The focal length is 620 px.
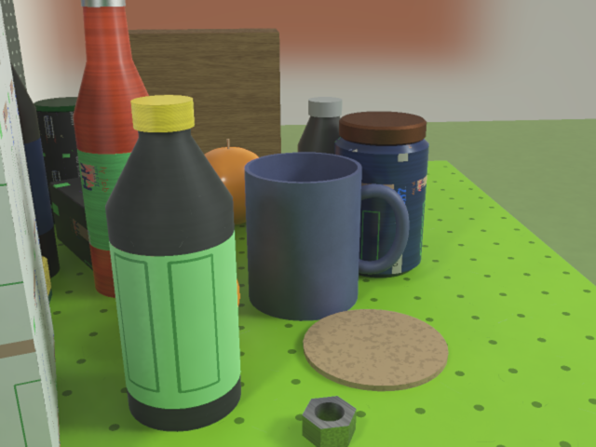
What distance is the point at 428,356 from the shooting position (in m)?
0.399

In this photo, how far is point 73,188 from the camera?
0.564m

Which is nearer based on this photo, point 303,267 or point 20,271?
point 20,271

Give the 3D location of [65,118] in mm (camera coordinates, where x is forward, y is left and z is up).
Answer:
(592, 221, 99)

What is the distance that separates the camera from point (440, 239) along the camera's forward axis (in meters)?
0.596

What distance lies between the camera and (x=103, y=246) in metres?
0.472

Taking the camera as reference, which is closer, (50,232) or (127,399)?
(127,399)

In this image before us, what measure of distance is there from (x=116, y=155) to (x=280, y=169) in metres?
0.125

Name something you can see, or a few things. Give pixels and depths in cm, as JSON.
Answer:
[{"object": "jar", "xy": [394, 166], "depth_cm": 47.9}, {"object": "nut", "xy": [329, 430], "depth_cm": 32.0}, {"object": "coaster", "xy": [375, 350], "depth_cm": 40.6}, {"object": "bottle", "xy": [174, 274], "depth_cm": 30.6}]

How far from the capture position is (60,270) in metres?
0.534

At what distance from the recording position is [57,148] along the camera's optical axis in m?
0.601

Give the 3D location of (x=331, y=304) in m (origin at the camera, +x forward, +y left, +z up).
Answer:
(0.452, -0.025, -0.059)

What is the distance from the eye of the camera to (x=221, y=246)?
1.039ft

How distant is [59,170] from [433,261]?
367 millimetres

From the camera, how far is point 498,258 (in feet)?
1.819

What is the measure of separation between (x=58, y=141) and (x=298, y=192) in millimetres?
299

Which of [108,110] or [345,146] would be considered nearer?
[108,110]

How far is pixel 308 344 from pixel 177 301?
130mm
